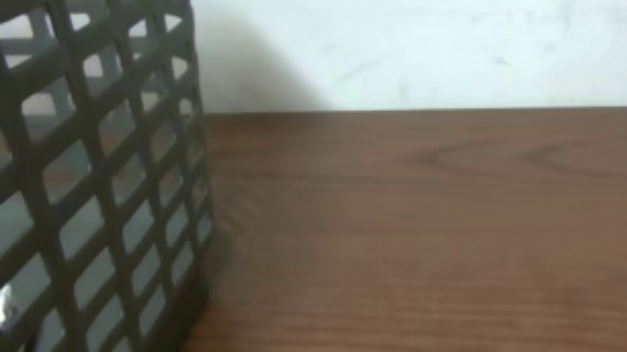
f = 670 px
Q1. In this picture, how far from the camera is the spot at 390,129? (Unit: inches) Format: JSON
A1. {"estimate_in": 22.8}

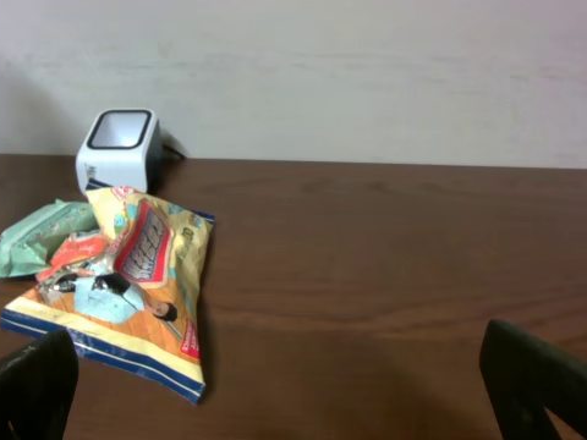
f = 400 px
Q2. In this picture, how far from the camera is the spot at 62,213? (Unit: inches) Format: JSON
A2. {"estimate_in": 15.1}

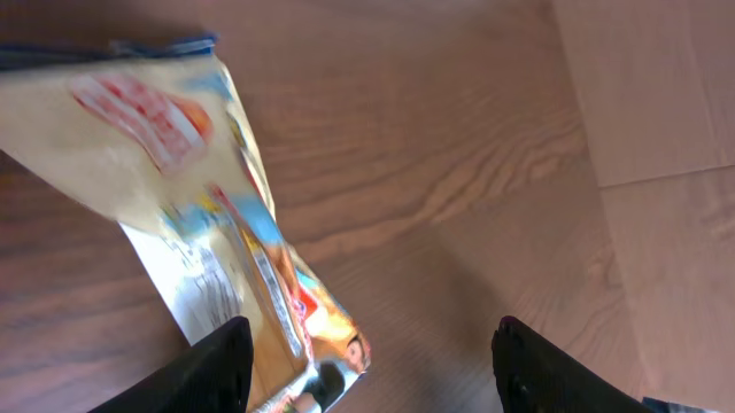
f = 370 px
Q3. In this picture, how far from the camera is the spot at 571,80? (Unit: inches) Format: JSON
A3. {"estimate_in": 26.1}

